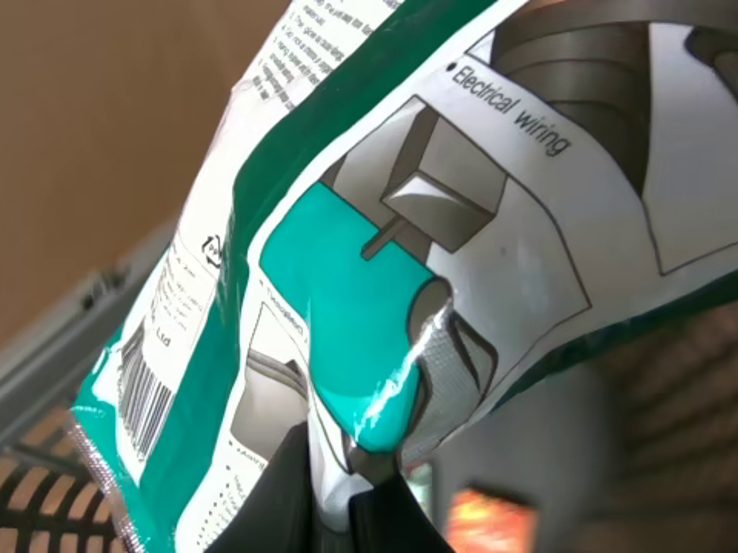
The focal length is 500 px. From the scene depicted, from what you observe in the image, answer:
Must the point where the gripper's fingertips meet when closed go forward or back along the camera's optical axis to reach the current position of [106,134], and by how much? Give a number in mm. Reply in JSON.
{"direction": "forward", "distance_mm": 281}

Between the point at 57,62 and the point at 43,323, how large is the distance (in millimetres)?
197

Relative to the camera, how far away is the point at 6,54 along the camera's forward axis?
32.2 cm

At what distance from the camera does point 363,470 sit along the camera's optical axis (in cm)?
7.2

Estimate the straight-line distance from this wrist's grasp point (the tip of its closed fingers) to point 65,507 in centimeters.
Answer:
30.7

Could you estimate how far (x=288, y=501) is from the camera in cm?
6.5

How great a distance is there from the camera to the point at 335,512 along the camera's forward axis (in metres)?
0.067

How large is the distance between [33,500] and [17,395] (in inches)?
2.94

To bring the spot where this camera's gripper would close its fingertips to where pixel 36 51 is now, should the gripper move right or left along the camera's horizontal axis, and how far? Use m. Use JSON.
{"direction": "left", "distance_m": 0.226}

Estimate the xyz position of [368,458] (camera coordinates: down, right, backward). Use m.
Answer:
(0.025, 0.000, -0.068)

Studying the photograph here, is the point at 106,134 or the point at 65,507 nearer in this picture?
the point at 65,507

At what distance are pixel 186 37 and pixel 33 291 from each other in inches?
9.37

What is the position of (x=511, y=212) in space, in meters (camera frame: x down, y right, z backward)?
(-0.009, 0.020, -0.074)

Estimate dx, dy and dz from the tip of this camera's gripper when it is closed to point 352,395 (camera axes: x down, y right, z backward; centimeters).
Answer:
(-1.7, 0.7, 2.4)

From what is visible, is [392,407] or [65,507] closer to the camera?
[392,407]

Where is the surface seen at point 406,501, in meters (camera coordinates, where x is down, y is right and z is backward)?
(0.029, 0.005, -0.066)

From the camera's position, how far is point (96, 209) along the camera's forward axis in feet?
1.261

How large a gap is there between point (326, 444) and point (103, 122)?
1.281 feet

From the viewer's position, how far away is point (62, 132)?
1.169 feet

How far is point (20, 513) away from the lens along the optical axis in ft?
0.916

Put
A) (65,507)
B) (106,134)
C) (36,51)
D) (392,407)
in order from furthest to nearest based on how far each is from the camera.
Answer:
(106,134) → (36,51) → (65,507) → (392,407)

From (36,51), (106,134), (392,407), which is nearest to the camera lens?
(392,407)

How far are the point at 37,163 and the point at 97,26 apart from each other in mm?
111

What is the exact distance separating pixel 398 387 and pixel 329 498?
0.058 ft

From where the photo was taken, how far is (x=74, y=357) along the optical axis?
28.1 cm

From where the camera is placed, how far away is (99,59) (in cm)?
35.9
